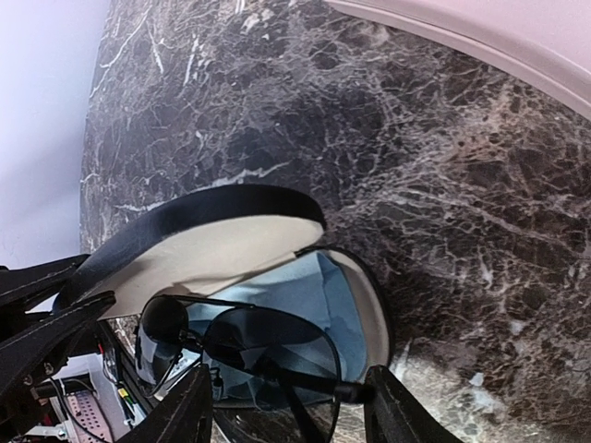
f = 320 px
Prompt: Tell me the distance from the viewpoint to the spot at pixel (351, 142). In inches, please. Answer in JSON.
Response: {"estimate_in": 5.0}

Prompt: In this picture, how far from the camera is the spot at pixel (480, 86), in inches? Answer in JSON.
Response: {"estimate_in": 3.5}

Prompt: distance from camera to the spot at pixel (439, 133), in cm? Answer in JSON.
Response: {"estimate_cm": 10.1}

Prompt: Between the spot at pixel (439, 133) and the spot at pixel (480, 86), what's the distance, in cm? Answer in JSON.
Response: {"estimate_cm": 2.3}

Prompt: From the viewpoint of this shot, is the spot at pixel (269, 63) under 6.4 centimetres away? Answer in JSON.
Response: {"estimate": false}

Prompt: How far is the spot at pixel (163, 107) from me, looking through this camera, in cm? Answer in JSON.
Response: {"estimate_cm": 24.5}

